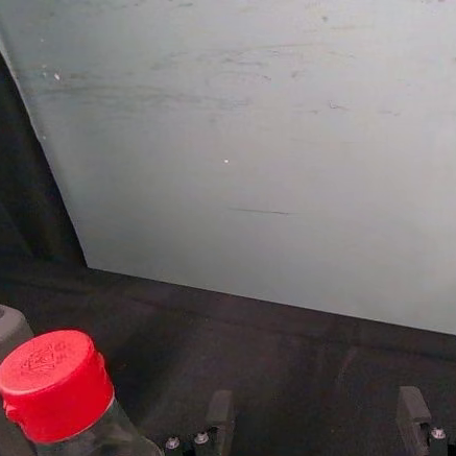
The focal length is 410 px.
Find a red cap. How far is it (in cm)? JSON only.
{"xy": [52, 381], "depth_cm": 12.3}
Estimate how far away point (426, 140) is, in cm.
57.7
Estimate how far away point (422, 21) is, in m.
0.51
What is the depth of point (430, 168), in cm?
59.6
